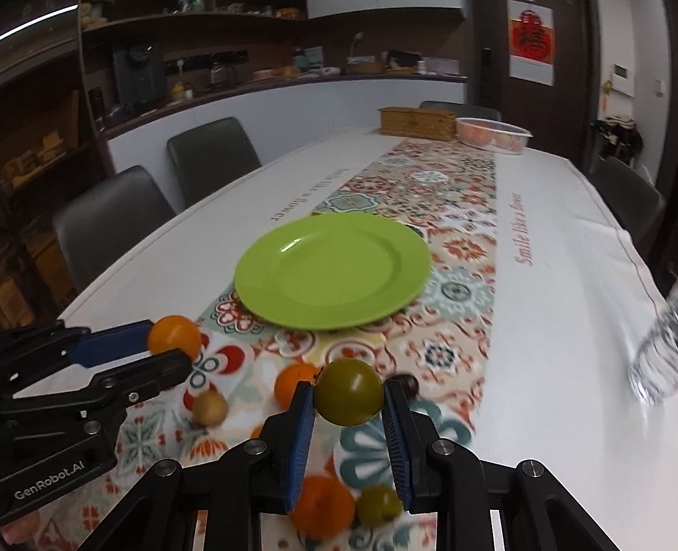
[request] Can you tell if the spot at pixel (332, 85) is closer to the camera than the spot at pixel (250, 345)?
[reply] no
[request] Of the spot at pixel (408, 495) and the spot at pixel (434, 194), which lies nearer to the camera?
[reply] the spot at pixel (408, 495)
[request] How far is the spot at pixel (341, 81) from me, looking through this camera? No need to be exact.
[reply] 177 cm
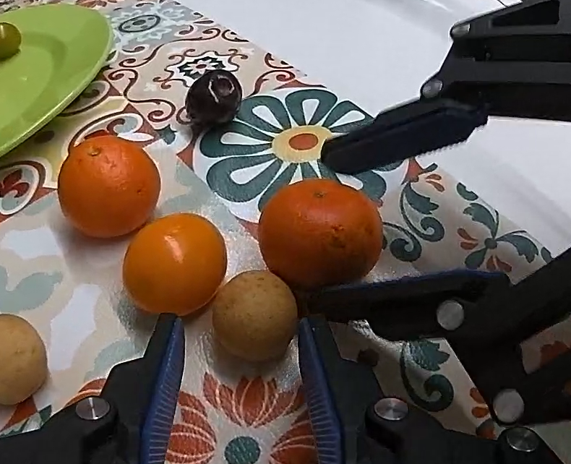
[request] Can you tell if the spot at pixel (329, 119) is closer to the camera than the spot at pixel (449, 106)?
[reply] no
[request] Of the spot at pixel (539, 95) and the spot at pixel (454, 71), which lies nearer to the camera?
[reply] the spot at pixel (539, 95)
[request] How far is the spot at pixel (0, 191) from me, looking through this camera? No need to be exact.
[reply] 18 cm
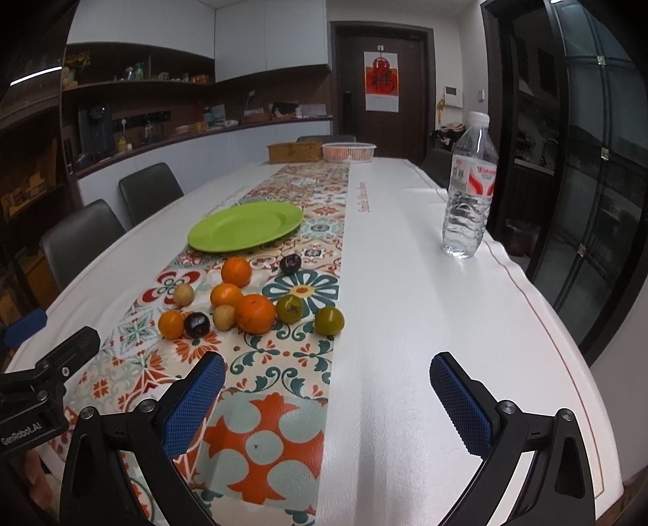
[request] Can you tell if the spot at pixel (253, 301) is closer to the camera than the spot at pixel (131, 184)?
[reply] yes
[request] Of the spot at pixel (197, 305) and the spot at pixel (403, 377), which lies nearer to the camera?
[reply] the spot at pixel (403, 377)
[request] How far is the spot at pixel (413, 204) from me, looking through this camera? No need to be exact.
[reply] 56 cm
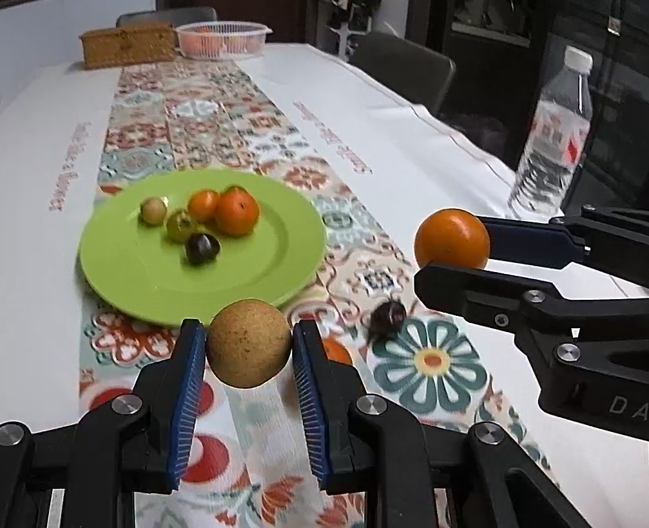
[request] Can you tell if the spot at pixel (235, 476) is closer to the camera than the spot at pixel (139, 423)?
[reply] no
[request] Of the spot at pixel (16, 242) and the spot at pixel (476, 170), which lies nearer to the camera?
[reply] the spot at pixel (16, 242)
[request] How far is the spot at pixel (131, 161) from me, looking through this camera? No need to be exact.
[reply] 46 cm
